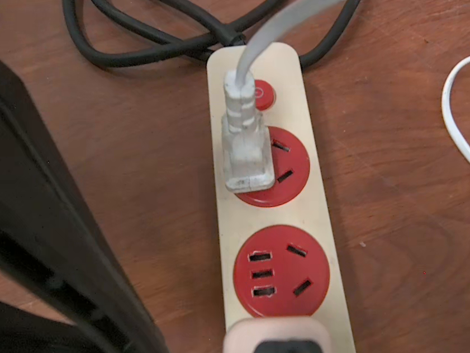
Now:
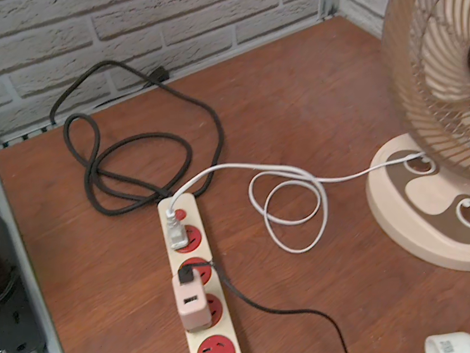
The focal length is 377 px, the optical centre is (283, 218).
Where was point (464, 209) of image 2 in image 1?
out of view
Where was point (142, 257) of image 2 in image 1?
[165, 197]
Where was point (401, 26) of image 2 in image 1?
out of view
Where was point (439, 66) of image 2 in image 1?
out of view
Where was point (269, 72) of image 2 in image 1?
out of view
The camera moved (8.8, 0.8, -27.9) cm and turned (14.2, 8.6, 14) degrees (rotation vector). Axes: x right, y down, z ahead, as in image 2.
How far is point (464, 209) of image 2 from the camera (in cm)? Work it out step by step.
Same point in image 1: out of view, so can't triangulate
Depth ≈ 46.4 cm
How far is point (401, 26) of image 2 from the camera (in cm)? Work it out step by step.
Same point in image 1: out of view, so can't triangulate
Depth ≈ 34.7 cm
